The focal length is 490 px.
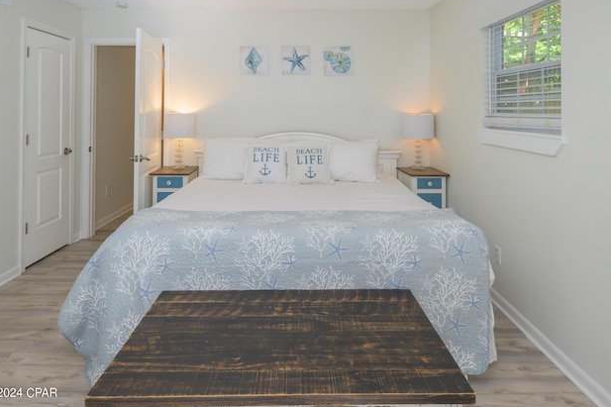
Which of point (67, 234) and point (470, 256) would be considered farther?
point (67, 234)

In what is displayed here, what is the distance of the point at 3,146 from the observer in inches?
144

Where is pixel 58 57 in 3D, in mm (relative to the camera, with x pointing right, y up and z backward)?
(-2214, 1307, -4379)

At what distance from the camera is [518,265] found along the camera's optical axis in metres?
3.03

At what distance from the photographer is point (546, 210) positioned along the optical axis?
105 inches

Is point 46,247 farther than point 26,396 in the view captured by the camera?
Yes

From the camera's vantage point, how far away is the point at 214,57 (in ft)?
15.9

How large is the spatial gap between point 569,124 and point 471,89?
1461 mm

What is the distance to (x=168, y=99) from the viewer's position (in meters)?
4.86

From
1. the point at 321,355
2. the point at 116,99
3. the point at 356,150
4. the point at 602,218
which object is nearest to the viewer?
the point at 321,355

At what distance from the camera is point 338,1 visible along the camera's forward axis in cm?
446

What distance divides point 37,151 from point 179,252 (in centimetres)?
254

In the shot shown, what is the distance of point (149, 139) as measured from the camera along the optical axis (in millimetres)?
4357

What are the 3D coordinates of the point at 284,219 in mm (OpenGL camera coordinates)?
(-109, -83, -2570)

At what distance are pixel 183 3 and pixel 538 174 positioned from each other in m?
3.45

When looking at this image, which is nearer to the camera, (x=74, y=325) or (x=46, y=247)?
(x=74, y=325)

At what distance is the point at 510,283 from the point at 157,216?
222 cm

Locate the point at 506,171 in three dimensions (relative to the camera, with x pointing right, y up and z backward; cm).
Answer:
(130, 21, -318)

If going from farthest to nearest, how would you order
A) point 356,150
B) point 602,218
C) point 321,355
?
point 356,150 > point 602,218 > point 321,355

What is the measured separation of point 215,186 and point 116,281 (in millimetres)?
1676

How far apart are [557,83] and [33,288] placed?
3711 mm

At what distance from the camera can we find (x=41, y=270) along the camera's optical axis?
4.00 meters

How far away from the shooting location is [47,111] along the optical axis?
424cm
